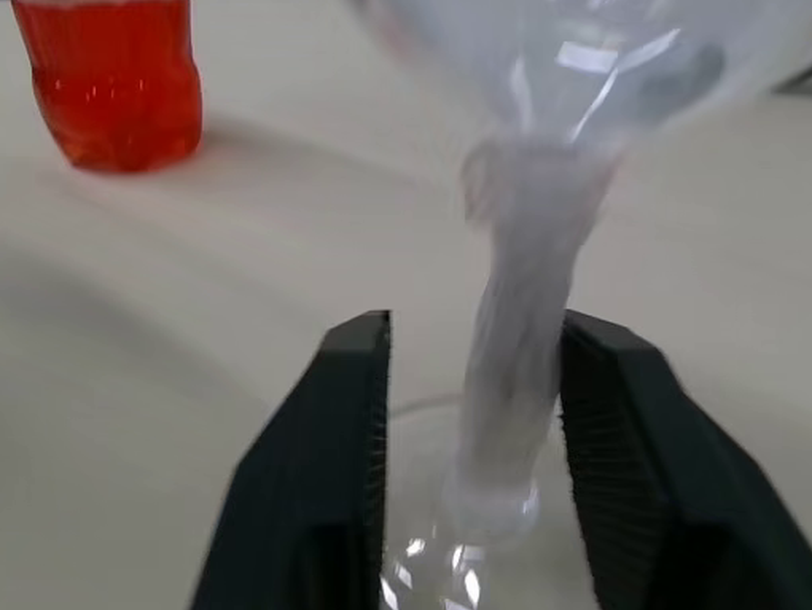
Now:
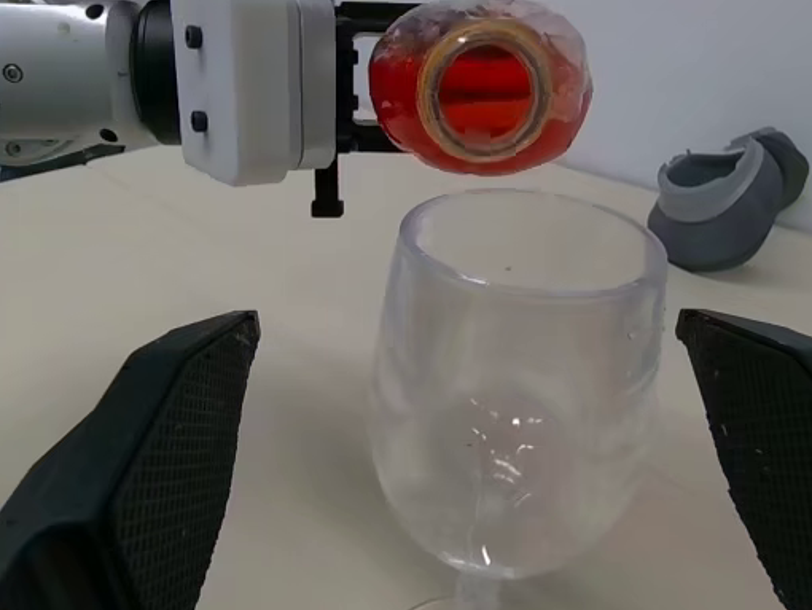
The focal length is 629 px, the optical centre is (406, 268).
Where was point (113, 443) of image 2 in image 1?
on the gripper
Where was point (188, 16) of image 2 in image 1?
out of view
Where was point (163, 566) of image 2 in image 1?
on the gripper
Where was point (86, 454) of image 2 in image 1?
on the gripper
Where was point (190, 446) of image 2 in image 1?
on the gripper
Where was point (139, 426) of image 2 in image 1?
on the gripper
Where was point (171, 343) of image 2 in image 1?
on the gripper
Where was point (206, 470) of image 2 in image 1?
on the gripper
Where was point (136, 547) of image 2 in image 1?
on the gripper
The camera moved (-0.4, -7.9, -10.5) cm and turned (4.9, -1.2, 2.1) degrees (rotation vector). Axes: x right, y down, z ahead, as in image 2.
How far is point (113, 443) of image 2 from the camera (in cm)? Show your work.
Match in image 1: it moves with the camera, so can't triangulate
Depth by eye ≈ 6.2 cm
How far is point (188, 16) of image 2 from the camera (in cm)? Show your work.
Match in image 1: out of view, so can't triangulate
Depth by eye ≈ 16.6 cm
